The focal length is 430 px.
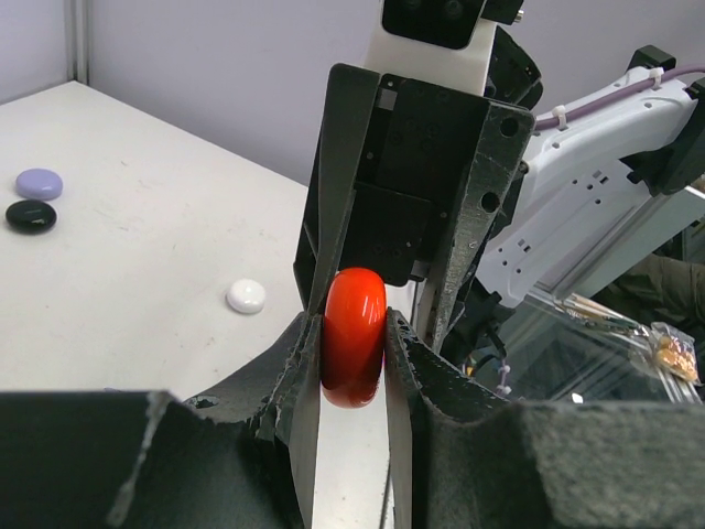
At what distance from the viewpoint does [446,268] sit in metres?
0.172

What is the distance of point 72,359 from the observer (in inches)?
16.59

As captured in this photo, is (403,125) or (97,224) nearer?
(403,125)

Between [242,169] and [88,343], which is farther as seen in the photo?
[242,169]

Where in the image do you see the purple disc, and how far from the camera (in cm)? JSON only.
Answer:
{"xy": [40, 183], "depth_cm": 54.5}

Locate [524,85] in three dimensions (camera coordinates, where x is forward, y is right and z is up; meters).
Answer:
(0.260, 0.104, 0.111)

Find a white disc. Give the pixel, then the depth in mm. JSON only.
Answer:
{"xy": [247, 295], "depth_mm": 542}

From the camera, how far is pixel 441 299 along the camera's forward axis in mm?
167

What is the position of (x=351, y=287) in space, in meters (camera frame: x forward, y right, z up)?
(0.140, 0.000, -0.006)

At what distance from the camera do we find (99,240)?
0.540 m

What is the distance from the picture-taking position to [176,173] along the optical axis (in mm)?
696

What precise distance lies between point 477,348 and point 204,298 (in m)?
0.352

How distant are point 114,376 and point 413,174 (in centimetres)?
37.5

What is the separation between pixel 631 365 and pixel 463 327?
519 millimetres

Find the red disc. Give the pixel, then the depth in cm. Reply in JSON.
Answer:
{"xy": [353, 336], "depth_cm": 13.1}

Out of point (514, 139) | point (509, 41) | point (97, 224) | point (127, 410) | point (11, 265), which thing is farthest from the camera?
point (97, 224)

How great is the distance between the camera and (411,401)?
7.5cm

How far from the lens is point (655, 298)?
1.607 meters

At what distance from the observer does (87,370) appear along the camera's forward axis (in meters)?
0.420

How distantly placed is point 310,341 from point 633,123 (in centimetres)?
37.7

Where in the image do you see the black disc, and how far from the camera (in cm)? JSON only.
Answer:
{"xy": [30, 216], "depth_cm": 50.5}
